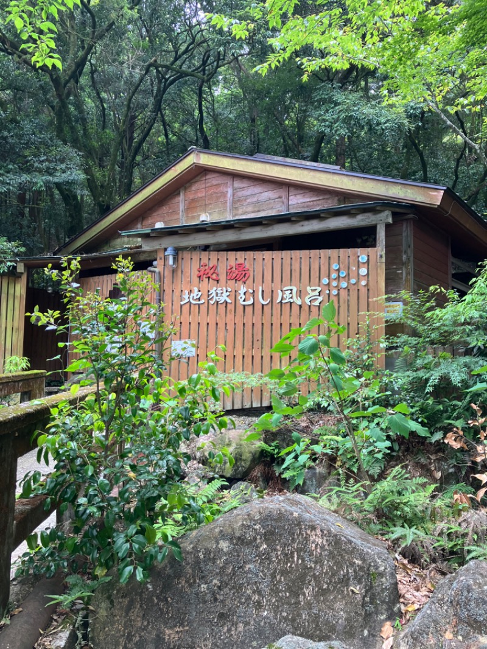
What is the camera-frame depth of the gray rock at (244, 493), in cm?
418.9
